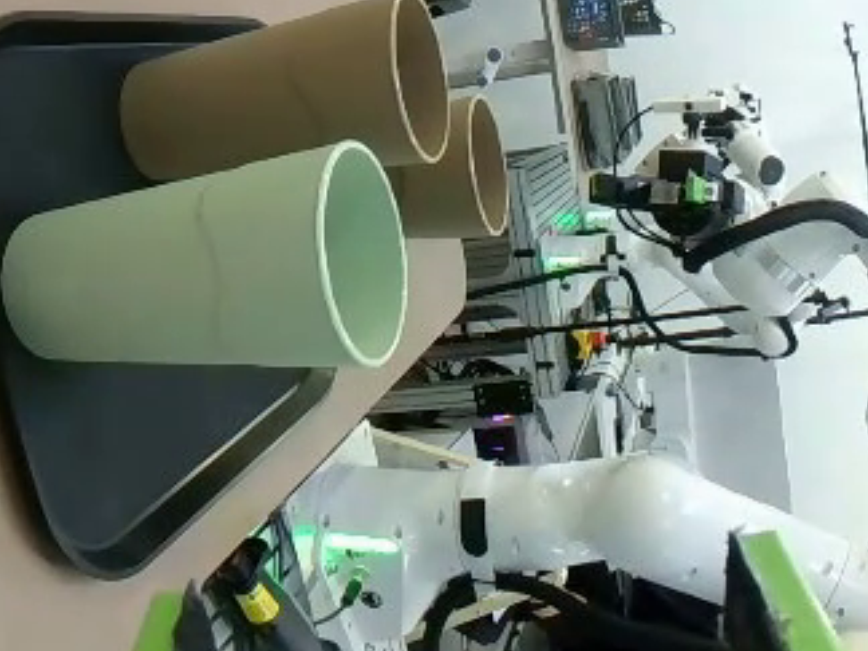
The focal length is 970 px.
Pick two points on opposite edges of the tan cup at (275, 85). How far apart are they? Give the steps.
Physical size ≈ 16.8 cm
Edge pixels: (122, 96), (443, 75)
Size in the image = √((443 − 122)² + (96 − 75)²) = 322 px
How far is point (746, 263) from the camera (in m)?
0.979
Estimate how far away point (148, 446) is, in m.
0.463
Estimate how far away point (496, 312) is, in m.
2.440
